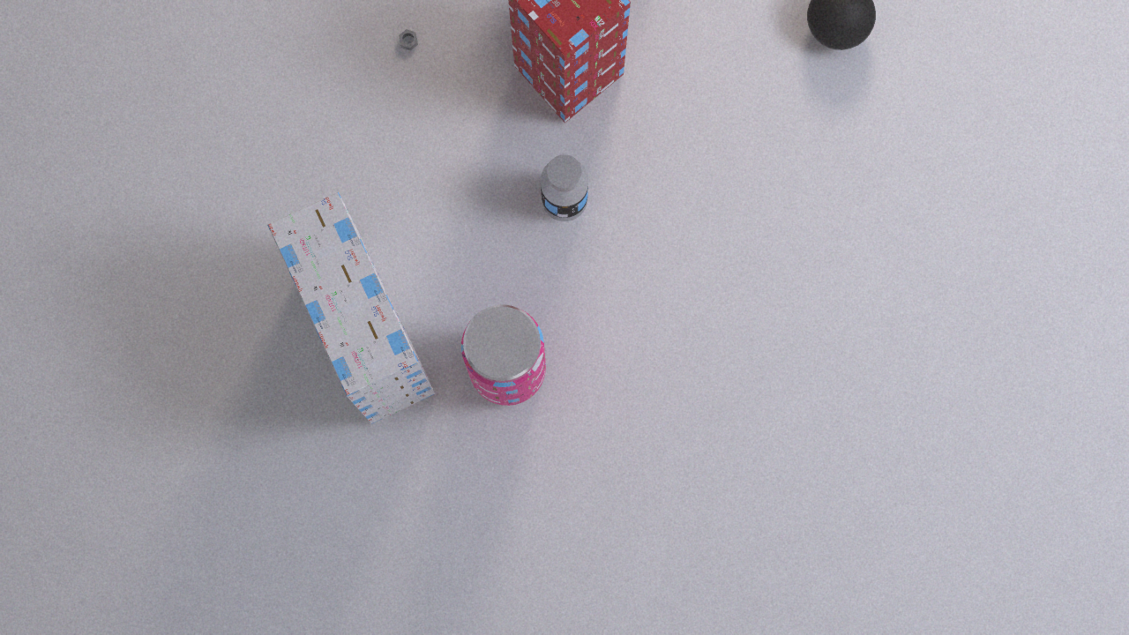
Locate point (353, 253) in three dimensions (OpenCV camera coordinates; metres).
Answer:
(-0.170, -0.051, 1.507)

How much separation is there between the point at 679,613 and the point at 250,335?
458 mm

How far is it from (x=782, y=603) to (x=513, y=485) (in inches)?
10.20

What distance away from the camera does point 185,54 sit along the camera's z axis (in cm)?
173.8

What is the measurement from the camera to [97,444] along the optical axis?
66.00 inches

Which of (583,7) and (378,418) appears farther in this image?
(378,418)

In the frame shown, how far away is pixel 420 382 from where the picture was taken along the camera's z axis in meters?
1.59

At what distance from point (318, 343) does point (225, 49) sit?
291mm

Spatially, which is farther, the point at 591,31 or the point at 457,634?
the point at 457,634

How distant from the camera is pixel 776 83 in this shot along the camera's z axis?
1.73 metres

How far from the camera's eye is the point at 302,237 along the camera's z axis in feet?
4.95

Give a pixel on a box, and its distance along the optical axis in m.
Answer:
[569,48], 1.529 m

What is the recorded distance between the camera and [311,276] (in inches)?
59.20

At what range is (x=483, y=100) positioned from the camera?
1730 millimetres

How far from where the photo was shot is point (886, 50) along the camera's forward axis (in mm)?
1737

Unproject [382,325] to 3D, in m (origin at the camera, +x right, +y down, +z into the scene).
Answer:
(-0.145, 0.007, 1.497)

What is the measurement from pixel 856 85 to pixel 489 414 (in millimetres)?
454
